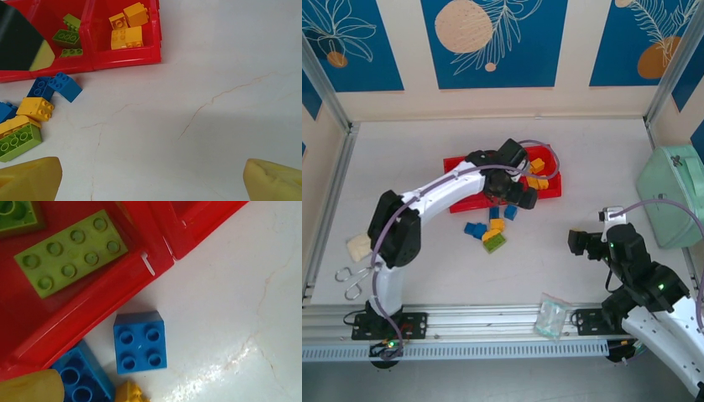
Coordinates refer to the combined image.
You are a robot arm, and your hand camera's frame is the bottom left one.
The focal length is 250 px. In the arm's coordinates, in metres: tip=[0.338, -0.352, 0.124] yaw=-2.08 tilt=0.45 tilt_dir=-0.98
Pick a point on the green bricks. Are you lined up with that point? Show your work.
Green bricks: at (71, 252)
Going straight down, the gripper lands at: (160, 340)
Gap right in the image ≈ -0.054 m
Gap up in the image ≈ 0.056 m
Image right, in the arm's axes = (cos(yaw), sin(yaw)) = (cos(-2.08), sin(-2.08)) = (-0.487, -0.873)
Image up, in the arm's axes = (-sin(yaw), cos(yaw)) = (0.873, -0.487)
Move = gap right × image right + gap up × image up = -0.054 × (-0.487, -0.873) + 0.056 × (0.873, -0.487) = (0.075, 0.020) m
Goal = tip + move = (0.338, -0.352) + (0.075, 0.020) = (0.413, -0.332) m
Length of the move = √(0.075² + 0.020²) = 0.078 m
Lined up (within 0.02 m)? 0.078 ≥ 0.02, so no
